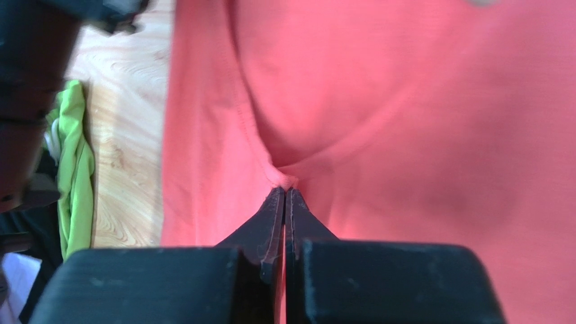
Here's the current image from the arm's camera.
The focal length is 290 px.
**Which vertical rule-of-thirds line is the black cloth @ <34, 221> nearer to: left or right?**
Left

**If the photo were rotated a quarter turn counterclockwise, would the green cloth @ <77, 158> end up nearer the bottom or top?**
Bottom

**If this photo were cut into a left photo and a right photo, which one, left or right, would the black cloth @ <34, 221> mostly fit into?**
Left

